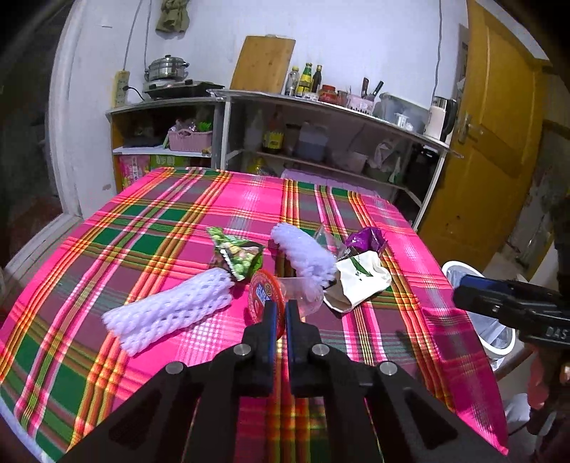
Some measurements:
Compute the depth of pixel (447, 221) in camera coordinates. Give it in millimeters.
1034 millimeters.

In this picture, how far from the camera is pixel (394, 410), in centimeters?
4.5 centimeters.

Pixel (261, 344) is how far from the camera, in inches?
3.3 inches.

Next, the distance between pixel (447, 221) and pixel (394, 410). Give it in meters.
1.394 meters.

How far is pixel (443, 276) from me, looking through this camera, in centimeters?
28.2 centimeters.

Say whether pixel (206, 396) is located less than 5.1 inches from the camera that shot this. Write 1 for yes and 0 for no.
1

